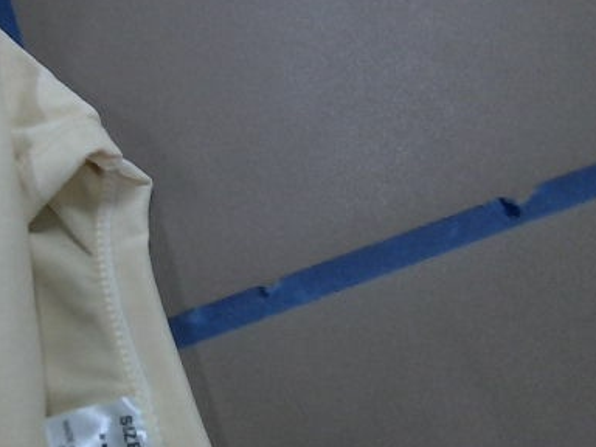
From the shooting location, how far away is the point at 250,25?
24.6 cm

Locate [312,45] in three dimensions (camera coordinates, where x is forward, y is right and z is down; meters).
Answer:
(0.241, 0.005, -0.059)

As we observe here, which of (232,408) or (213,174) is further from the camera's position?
(213,174)

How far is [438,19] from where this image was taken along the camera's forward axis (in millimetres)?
243

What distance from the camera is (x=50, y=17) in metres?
0.253

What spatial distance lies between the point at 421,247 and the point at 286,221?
4.0 centimetres

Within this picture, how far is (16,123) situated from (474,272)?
14.8 centimetres

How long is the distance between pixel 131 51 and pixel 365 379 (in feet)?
0.446

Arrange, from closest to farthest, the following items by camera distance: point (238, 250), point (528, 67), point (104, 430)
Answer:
point (104, 430), point (238, 250), point (528, 67)

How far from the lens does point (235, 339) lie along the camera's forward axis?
0.662 feet

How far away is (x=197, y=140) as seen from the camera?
0.229 meters

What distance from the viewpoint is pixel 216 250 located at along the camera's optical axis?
0.700 feet

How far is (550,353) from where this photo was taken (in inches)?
7.73

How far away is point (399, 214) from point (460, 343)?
4.1 cm

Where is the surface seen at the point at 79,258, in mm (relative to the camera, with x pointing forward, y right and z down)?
(212, -66, 11)

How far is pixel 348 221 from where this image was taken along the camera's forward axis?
0.215m

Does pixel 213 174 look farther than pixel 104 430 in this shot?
Yes

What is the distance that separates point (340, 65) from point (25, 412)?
0.143 meters

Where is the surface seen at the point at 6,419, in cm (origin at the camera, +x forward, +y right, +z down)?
(17.9, -7.5, 5.1)

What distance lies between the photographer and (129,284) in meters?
0.205

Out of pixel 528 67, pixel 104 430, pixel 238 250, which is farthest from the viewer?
pixel 528 67

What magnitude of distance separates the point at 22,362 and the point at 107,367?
0.023 meters
